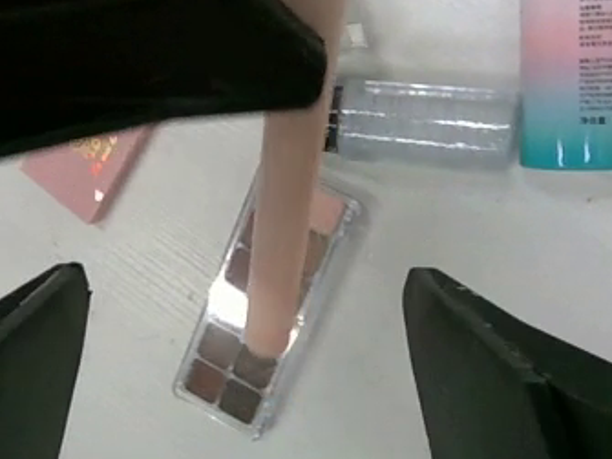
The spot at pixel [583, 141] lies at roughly 26.5 centimeters from the camera.
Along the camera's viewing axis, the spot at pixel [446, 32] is 31.3 centimeters out.
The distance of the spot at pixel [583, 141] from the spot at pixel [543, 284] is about 7.6 centimeters.
